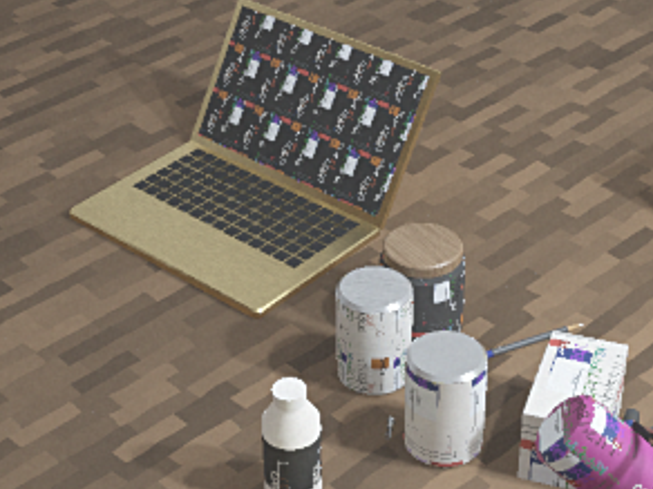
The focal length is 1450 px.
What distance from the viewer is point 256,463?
1.363 metres

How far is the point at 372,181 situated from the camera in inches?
65.55

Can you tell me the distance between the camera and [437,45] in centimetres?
204.2

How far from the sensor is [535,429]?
130.2cm

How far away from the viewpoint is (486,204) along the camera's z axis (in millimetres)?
1713

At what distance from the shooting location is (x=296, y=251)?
5.315ft

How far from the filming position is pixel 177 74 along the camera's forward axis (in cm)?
198.9

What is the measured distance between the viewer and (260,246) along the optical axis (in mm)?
1629

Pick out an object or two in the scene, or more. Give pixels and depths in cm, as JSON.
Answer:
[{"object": "can", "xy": [372, 329], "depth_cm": 138.6}]
